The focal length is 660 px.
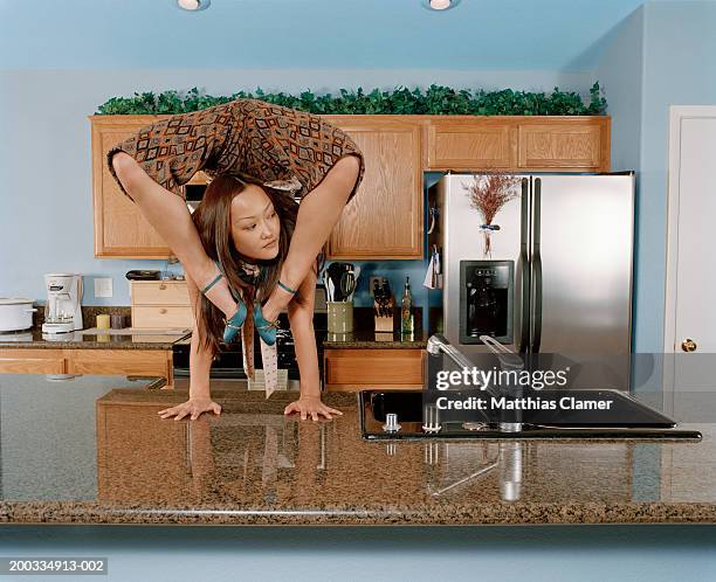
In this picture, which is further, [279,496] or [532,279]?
[532,279]

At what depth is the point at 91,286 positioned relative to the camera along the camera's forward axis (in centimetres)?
434

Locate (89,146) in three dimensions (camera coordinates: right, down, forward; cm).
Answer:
(-173, -93, 425)

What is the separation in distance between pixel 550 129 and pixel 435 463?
2.99 metres

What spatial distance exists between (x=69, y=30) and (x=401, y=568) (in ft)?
11.0

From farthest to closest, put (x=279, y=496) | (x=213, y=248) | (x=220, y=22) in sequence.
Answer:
(x=220, y=22) > (x=213, y=248) > (x=279, y=496)

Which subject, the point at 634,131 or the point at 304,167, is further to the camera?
the point at 634,131

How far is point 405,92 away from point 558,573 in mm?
3194

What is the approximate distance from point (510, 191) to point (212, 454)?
2463 mm

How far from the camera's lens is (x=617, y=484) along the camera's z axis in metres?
1.24

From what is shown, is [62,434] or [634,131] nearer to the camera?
[62,434]

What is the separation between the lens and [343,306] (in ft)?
12.8

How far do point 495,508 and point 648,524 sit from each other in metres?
0.32

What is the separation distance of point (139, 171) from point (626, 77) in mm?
3076

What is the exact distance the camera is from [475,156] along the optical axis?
387 centimetres

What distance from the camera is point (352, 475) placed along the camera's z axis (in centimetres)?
129

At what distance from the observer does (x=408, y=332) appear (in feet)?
12.9

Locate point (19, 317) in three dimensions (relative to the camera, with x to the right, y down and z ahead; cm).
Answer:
(-207, 16, 405)

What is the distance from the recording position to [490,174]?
3.47m

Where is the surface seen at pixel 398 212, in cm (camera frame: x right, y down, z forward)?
(24, -47, 391)

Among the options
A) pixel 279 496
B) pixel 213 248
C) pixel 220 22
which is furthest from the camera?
pixel 220 22

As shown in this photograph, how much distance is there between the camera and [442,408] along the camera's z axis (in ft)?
5.28

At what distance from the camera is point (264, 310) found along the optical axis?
1.58m
